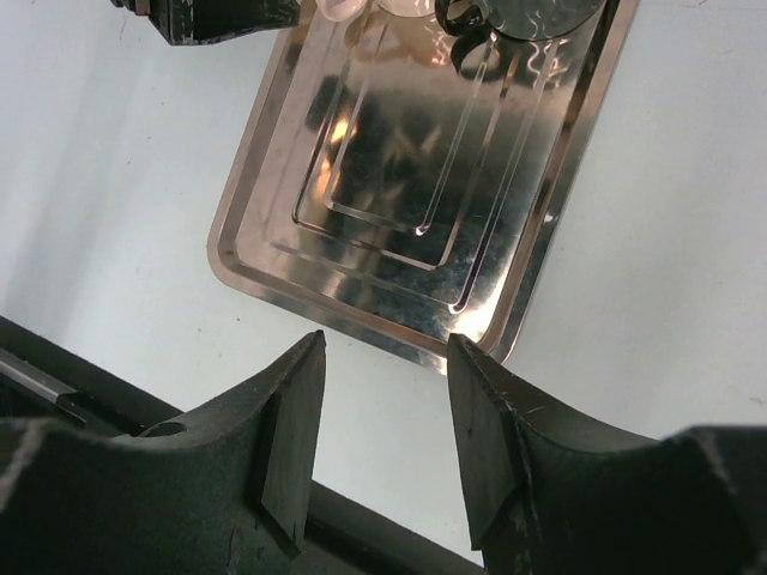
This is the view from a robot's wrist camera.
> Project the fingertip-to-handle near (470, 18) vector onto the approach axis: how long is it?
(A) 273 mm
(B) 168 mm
A
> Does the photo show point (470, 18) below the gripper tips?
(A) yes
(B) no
B
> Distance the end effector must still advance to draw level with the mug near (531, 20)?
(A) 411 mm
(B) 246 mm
B
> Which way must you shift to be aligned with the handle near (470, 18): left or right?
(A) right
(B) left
A
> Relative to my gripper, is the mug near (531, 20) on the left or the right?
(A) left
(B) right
B
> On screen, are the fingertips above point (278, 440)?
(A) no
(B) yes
B
